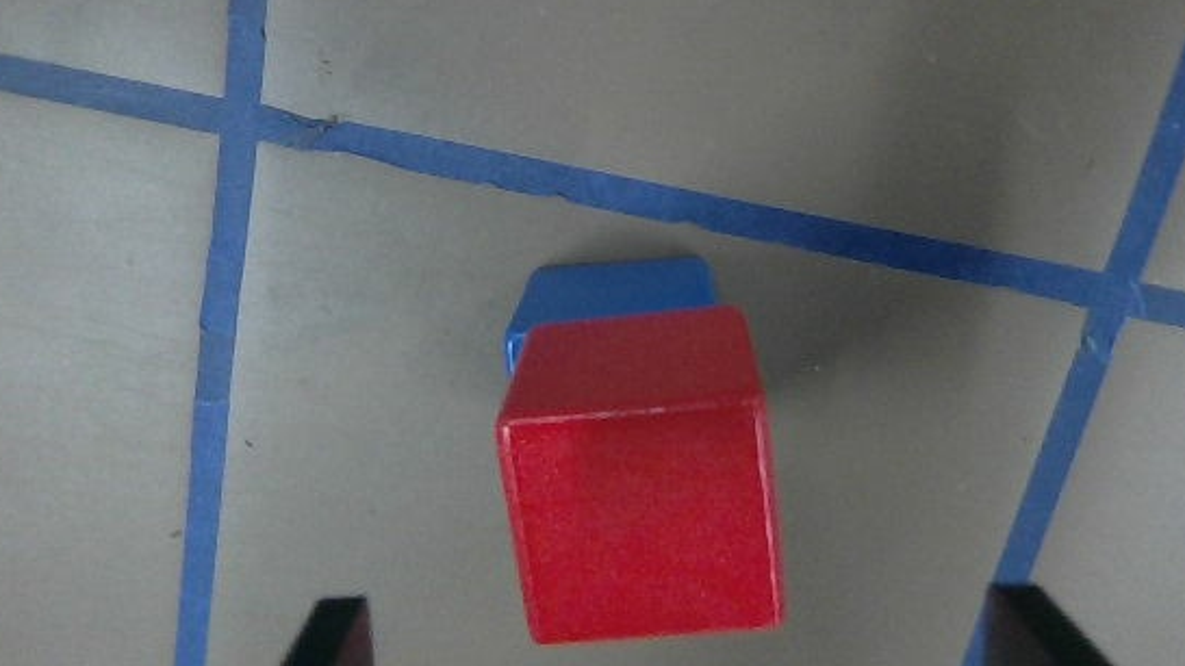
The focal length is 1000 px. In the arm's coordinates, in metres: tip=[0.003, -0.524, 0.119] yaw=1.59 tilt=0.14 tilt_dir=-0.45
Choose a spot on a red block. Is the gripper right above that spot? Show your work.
Red block: at (632, 439)
Where the gripper would land: (672, 542)
Offset right in the image: about -0.007 m
Offset up in the image: about 0.020 m
Image right, in the arm's axes = (cos(yaw), sin(yaw)) = (cos(1.59), sin(1.59)) = (-0.019, 1.000)
Image up, in the arm's axes = (-sin(yaw), cos(yaw)) = (-1.000, -0.019)
Move = offset right * image right + offset up * image up = -0.007 * (-0.019, 1.000) + 0.020 * (-1.000, -0.019) = (-0.020, -0.007) m
Goal = tip + move = (0.003, -0.524) + (-0.020, -0.007) = (-0.017, -0.531) m
Distance to move = sqrt((-0.020)^2 + (-0.007)^2) = 0.021 m
Lined up (within 0.02 m)? 0.021 >= 0.02, so no
